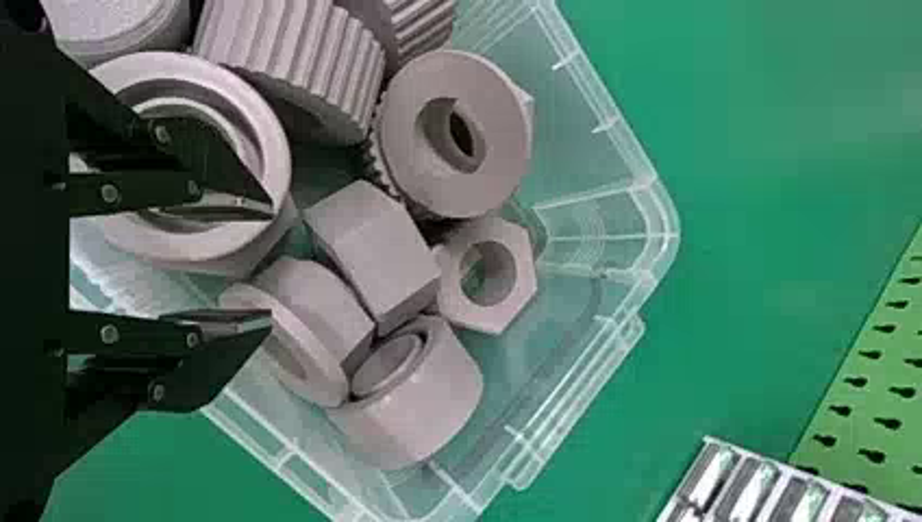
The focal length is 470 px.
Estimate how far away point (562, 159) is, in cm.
34.8
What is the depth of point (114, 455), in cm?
30.1
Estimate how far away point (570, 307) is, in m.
0.342
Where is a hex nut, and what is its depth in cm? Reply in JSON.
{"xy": [366, 231], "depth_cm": 27.7}
